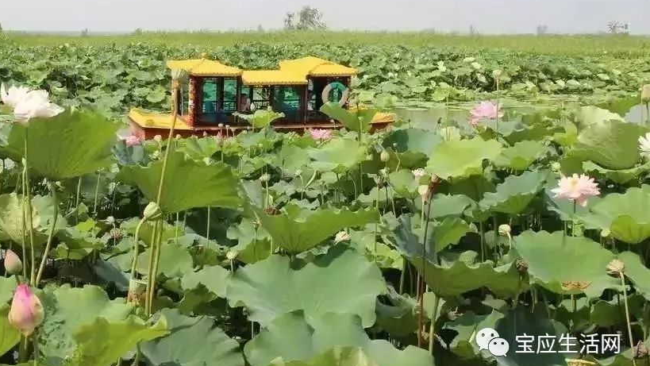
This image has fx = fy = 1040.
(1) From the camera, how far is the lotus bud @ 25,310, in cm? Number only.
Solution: 229
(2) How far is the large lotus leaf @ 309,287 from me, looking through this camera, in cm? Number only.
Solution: 336
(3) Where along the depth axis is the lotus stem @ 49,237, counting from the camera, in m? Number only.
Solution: 3.09
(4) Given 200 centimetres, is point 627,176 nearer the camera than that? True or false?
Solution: false
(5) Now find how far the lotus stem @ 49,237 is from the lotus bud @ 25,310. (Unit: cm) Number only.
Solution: 80
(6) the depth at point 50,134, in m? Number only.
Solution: 3.26
